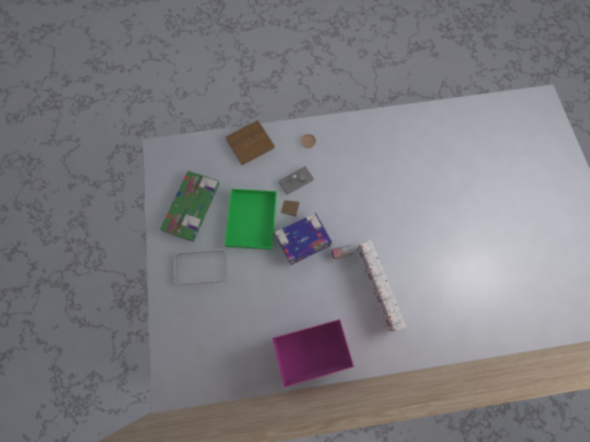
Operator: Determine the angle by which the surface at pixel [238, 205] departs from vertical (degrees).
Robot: 90
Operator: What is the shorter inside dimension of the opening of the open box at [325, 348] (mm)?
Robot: 119
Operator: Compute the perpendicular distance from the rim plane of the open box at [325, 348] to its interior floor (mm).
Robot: 115
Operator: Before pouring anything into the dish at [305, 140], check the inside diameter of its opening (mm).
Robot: 48
